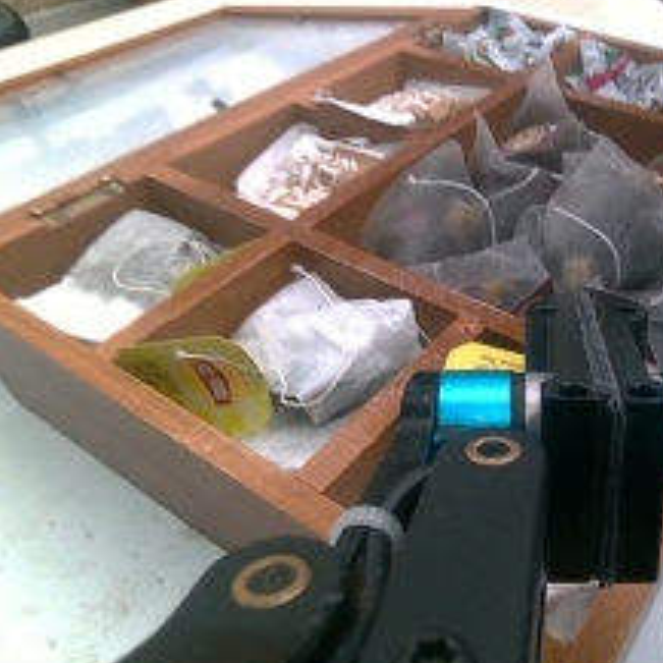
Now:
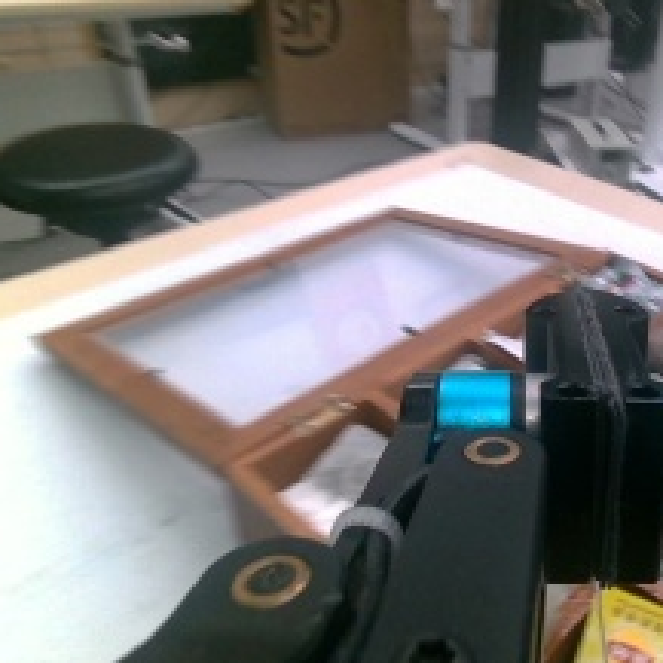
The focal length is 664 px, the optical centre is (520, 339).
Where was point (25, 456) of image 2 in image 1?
out of view
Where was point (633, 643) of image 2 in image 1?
hidden
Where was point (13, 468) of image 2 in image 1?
out of view
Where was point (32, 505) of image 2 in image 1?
out of view
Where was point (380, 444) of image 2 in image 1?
[167, 227]
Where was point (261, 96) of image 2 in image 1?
out of view
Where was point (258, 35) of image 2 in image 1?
out of view
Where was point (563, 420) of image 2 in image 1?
on the gripper
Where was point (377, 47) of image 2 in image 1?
out of view
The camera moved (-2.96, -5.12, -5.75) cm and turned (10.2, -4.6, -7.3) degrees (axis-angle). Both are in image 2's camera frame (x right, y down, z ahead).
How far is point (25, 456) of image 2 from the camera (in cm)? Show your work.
In image 1: out of view, so can't triangulate
Estimated depth ≈ 30.2 cm
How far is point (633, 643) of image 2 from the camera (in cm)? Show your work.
In image 1: hidden, so can't triangulate
Estimated depth ≈ 19.7 cm
